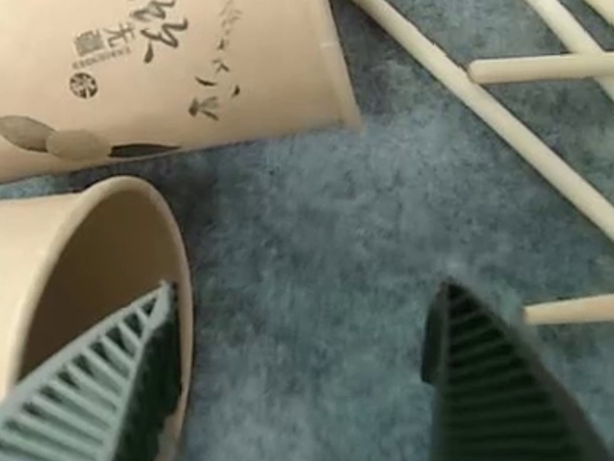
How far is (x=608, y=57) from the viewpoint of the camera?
0.166 meters

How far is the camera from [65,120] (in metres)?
0.128

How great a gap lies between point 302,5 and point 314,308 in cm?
7.5

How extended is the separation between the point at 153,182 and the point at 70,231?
6.3cm

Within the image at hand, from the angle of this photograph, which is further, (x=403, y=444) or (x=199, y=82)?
(x=403, y=444)

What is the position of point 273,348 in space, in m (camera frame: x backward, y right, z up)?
(-0.164, -0.008, -0.027)

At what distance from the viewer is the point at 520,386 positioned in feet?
0.337

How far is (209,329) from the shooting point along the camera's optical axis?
0.541ft

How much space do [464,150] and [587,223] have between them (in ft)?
0.102

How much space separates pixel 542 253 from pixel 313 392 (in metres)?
0.060

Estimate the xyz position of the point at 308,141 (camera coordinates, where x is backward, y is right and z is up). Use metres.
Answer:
(-0.173, 0.000, 0.022)

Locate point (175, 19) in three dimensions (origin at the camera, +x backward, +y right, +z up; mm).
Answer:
(-116, -22, 35)

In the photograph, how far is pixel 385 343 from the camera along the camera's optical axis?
16.3 cm

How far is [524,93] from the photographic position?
0.173m

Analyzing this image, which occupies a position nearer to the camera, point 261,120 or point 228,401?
point 261,120

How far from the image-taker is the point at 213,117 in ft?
0.419

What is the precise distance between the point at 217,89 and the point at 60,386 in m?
0.056

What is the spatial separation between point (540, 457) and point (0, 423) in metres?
0.066

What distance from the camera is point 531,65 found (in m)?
0.163

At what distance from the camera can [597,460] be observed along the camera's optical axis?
0.090 meters
